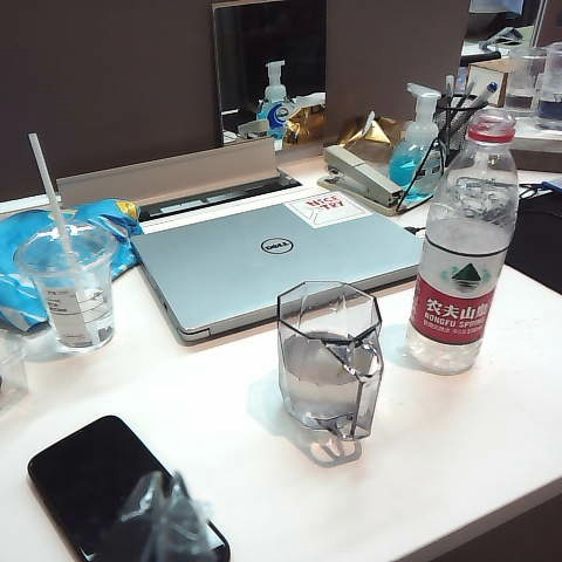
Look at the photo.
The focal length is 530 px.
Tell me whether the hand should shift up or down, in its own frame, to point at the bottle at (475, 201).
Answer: Down.
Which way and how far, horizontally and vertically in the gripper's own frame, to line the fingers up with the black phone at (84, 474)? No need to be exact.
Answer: 9 centimeters left, then 24 centimeters down.
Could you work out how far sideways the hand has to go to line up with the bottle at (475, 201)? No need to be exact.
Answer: 20 centimeters right.
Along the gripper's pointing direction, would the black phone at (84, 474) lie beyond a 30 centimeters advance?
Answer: No.
